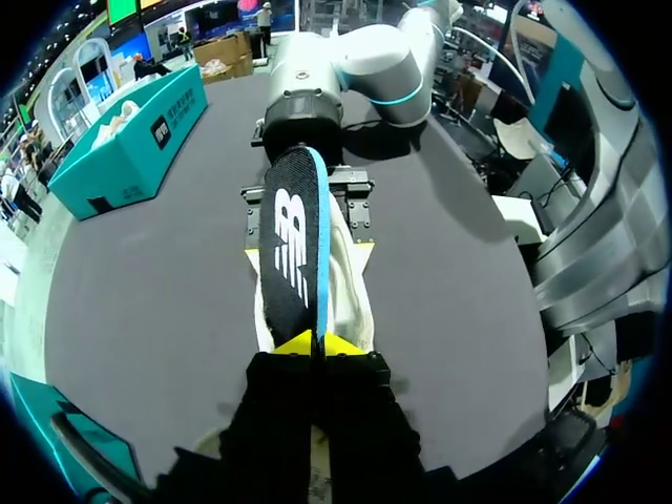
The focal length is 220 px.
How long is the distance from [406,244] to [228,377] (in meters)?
0.26

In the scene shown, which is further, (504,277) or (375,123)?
(375,123)

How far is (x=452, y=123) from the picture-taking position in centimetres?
196.4

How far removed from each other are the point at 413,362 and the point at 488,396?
12.5 centimetres

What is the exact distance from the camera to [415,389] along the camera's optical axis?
7.30 inches

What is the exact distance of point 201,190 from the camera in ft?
0.98

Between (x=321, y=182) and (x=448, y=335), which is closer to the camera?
(x=321, y=182)

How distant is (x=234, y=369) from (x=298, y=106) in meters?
0.25

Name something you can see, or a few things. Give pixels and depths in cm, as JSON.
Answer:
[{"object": "insole", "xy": [294, 242], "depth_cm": 12.3}]

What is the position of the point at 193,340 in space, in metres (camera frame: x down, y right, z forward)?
(0.099, -0.148, 0.198)

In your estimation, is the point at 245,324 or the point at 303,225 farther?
the point at 245,324

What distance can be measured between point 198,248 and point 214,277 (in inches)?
2.02

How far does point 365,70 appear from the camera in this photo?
0.21 metres

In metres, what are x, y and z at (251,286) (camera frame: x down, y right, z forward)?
(0.039, -0.084, 0.234)

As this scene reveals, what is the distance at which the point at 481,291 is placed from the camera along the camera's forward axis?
239 millimetres

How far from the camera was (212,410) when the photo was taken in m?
0.16

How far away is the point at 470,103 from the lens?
2.29 metres

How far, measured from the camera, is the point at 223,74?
5.356ft
